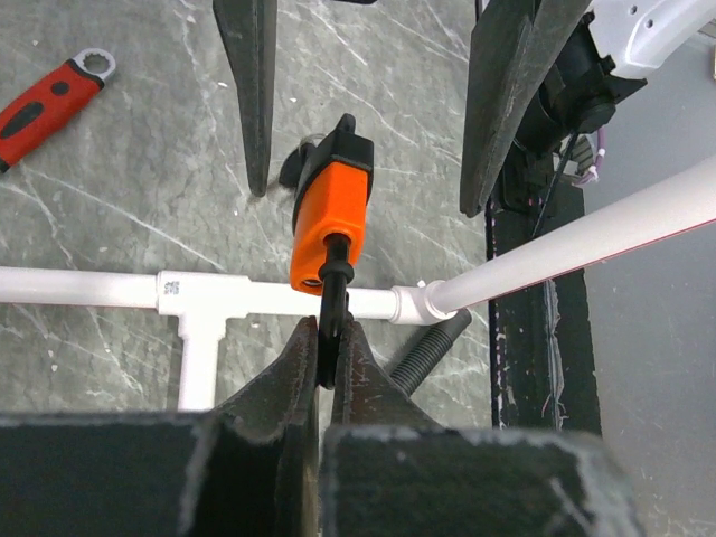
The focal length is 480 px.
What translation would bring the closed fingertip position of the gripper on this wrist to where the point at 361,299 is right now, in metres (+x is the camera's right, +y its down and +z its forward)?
(0.010, 0.007, 0.256)

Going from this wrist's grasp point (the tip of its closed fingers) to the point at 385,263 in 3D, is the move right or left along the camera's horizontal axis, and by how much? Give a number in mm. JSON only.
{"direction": "right", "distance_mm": 32}

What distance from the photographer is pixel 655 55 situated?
39.4cm

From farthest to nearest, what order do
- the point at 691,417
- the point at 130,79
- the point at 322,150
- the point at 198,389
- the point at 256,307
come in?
1. the point at 691,417
2. the point at 130,79
3. the point at 256,307
4. the point at 198,389
5. the point at 322,150

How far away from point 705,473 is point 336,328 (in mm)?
569

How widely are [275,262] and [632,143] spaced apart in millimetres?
502

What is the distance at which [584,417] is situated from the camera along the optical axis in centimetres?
47.3

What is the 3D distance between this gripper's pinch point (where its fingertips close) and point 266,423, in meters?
0.076

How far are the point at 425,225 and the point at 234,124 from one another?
20.5 cm

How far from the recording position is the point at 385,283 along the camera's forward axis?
44.7cm

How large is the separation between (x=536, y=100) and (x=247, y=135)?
0.426m

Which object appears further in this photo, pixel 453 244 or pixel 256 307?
pixel 453 244

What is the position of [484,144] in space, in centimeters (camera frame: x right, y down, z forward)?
(4.1, -4.0, 15.7)

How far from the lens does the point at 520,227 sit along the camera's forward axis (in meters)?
0.518

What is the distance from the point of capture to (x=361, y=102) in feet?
1.632

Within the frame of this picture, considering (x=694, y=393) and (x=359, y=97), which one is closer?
(x=359, y=97)

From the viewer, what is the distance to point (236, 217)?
0.417 metres

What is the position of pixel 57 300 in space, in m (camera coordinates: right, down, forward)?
(-0.209, 0.022, 0.333)

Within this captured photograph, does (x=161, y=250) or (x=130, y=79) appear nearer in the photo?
(x=161, y=250)

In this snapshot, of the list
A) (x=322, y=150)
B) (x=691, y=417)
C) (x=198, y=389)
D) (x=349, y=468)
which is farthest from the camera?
(x=691, y=417)

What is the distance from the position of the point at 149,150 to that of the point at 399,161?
9.26 inches

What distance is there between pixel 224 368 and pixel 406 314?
15.5 cm

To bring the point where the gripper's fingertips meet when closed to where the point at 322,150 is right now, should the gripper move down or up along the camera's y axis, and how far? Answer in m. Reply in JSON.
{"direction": "up", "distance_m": 0.059}

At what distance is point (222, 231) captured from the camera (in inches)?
16.10

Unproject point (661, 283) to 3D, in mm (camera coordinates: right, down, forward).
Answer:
(359, 18, 568)

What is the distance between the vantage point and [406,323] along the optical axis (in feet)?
1.388

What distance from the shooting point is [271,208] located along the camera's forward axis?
0.430 meters
